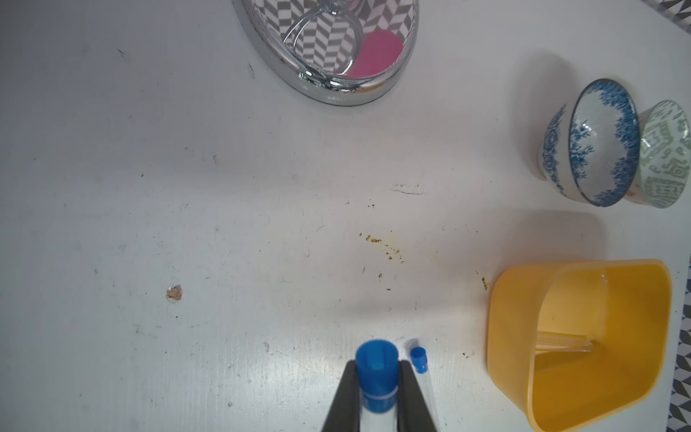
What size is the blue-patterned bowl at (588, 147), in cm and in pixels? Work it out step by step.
Physical size ≈ 12.6 cm
Opposite edges: (572, 198), (618, 83)
Size in the image = √((618 - 572)² + (198 - 83)²) = 124 px
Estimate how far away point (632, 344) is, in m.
0.314
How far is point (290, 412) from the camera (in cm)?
21.4
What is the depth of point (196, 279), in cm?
18.4
